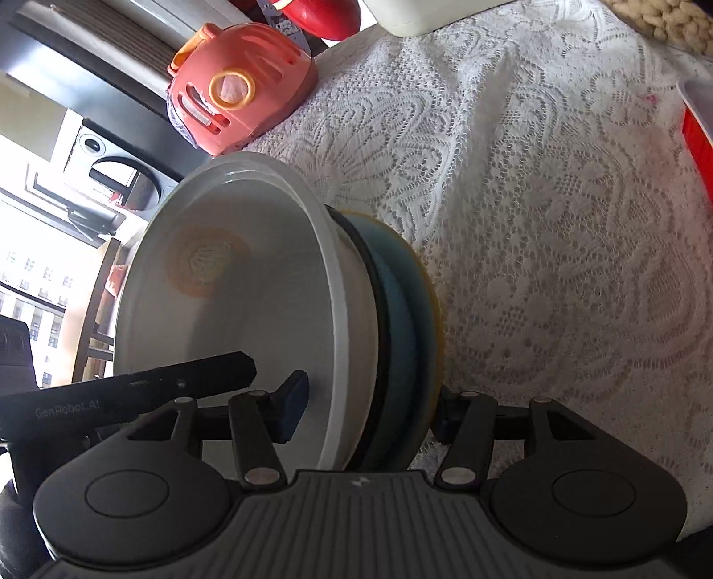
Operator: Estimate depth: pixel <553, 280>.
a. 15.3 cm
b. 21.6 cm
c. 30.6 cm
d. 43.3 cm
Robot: a.
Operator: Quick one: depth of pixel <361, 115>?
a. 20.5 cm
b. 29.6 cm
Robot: b.
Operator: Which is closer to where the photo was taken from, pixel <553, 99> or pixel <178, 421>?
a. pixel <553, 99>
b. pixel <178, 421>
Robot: b.
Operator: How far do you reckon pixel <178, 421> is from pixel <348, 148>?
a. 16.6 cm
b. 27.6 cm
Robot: b.
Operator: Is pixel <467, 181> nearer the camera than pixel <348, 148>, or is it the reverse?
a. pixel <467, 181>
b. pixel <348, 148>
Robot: a.
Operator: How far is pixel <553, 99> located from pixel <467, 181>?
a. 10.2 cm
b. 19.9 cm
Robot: a.
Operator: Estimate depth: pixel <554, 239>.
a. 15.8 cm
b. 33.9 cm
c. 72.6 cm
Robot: a.
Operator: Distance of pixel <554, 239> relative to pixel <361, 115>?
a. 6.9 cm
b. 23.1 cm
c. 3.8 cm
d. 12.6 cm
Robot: b.
